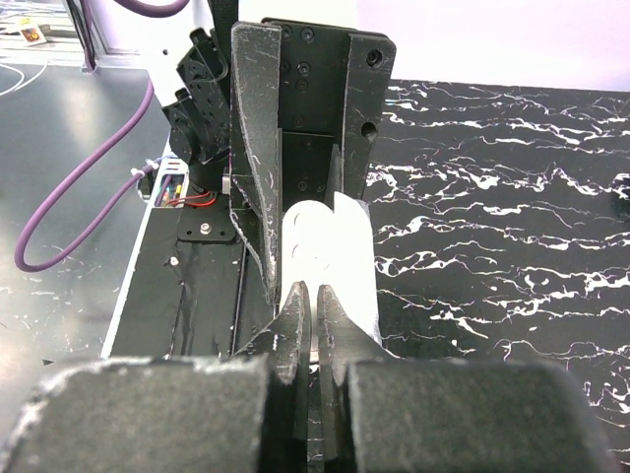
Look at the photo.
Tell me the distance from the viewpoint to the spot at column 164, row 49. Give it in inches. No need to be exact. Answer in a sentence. The depth of the spot at column 164, row 49 is 14 inches.
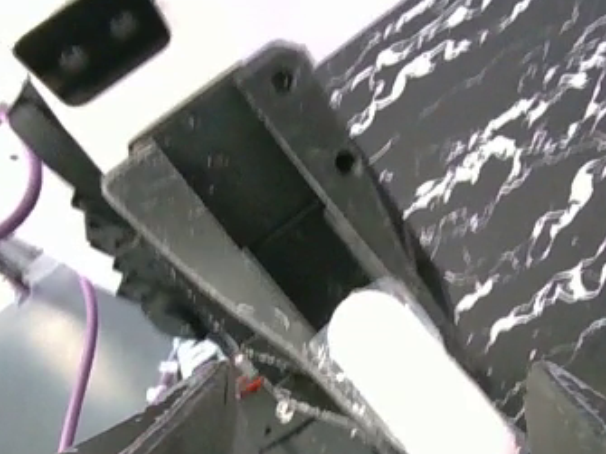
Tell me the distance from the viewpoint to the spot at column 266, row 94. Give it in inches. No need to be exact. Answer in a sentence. The depth of the spot at column 266, row 94 is 9 inches.
